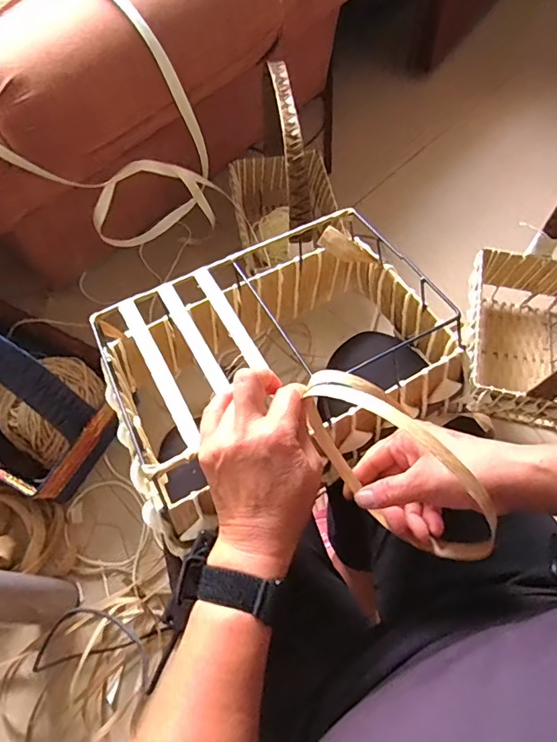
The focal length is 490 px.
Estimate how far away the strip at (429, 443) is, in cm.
36.9
